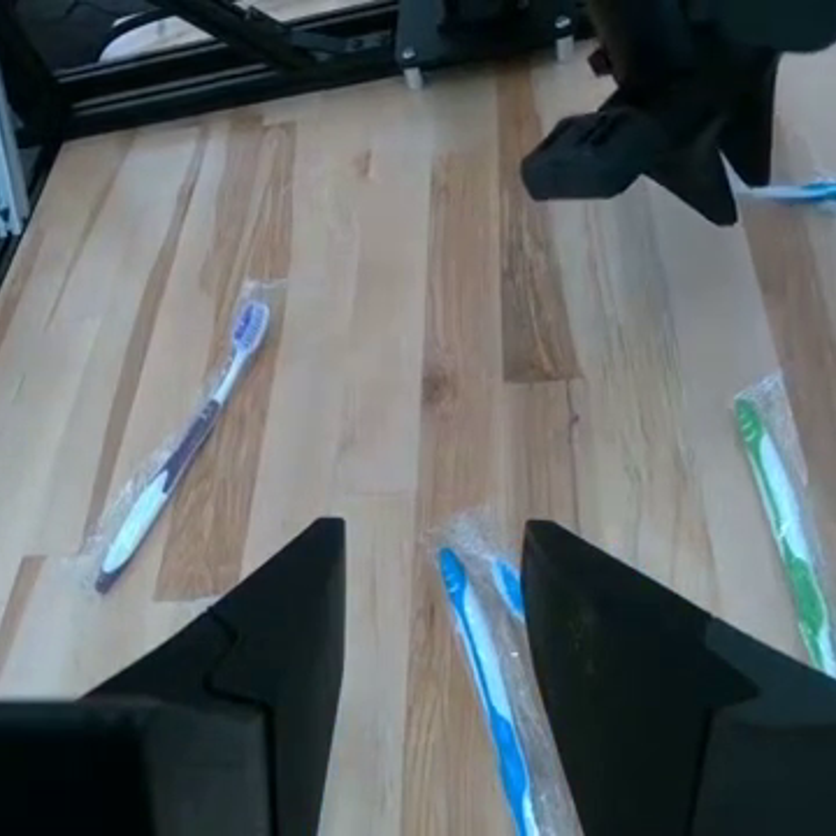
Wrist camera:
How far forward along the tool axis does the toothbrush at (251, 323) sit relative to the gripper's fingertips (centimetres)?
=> 34.0
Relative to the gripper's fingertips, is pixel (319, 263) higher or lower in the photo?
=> higher
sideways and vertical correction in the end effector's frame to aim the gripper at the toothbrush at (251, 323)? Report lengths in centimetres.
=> 7.7 to the left; 4.7 down
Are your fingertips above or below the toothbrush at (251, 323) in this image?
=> below
